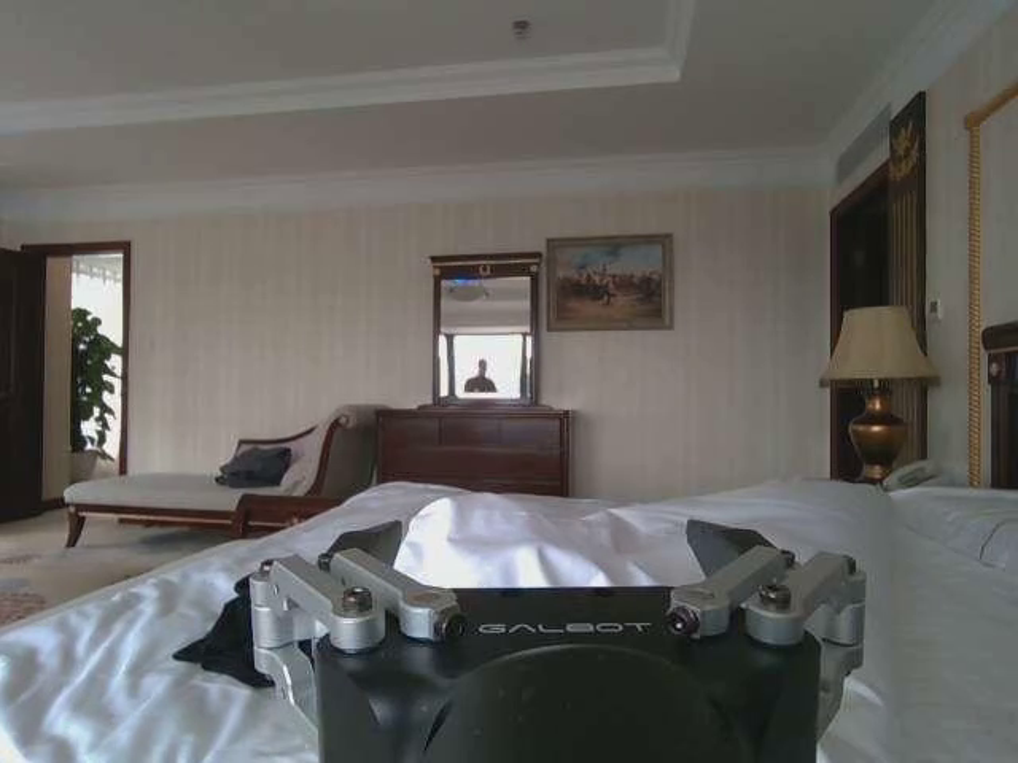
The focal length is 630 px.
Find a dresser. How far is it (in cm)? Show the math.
Location: (506, 449)
Endpoints: (378, 444), (568, 452)
Size in pixels = √((568 - 378)² + (452 - 444)²) = 190 px
True size ≈ 114.3 cm
Distance from the camera = focal length × true size / size in pixels = 630 × 114.3 / 190 = 379.0 cm
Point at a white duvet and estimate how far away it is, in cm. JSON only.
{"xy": [93, 690], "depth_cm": 69.2}
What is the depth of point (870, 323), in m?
2.524
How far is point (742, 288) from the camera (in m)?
3.898
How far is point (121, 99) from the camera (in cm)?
347.4
